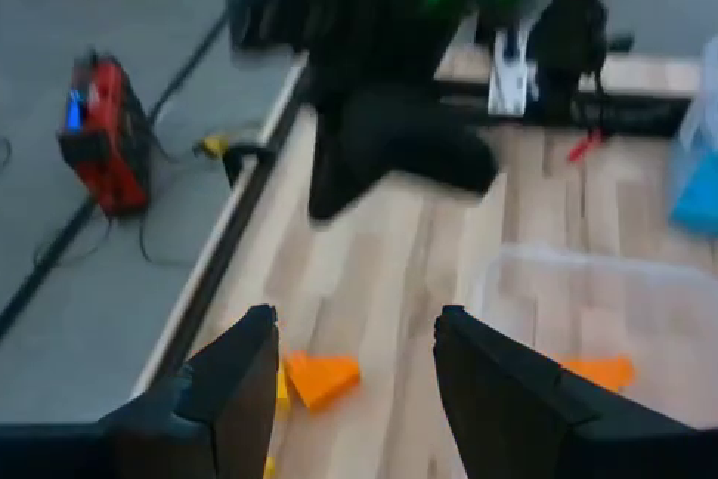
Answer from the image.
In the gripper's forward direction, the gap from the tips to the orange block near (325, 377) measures 300 millimeters.
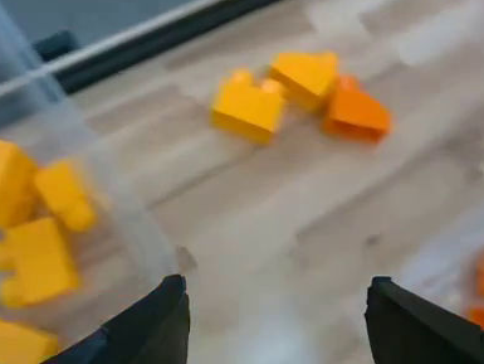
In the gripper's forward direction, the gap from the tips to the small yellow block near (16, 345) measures 167 millimeters.
